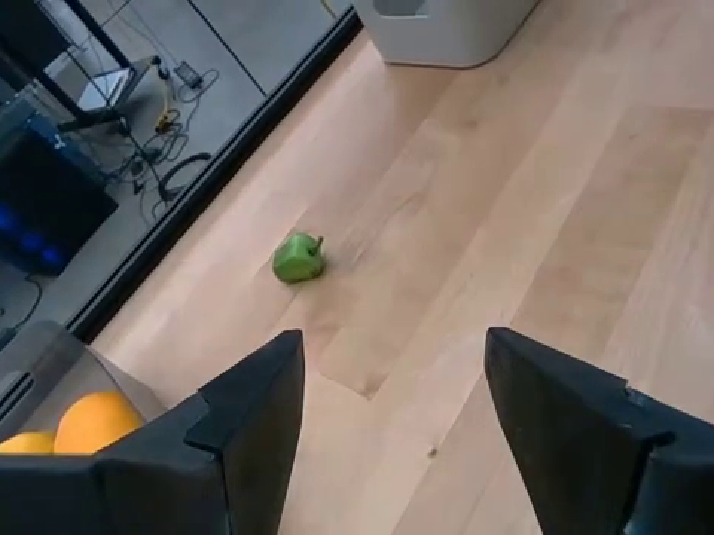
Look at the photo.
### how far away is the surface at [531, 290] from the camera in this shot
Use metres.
About 0.271 metres from the camera.

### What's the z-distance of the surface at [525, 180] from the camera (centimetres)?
It's 31.8 centimetres away.

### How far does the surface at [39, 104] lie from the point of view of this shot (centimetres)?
Its depth is about 254.9 centimetres.

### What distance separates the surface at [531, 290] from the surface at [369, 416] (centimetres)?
The distance is about 11.4 centimetres.

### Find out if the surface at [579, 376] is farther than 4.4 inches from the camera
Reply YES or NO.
NO

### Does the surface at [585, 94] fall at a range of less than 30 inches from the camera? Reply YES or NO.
YES

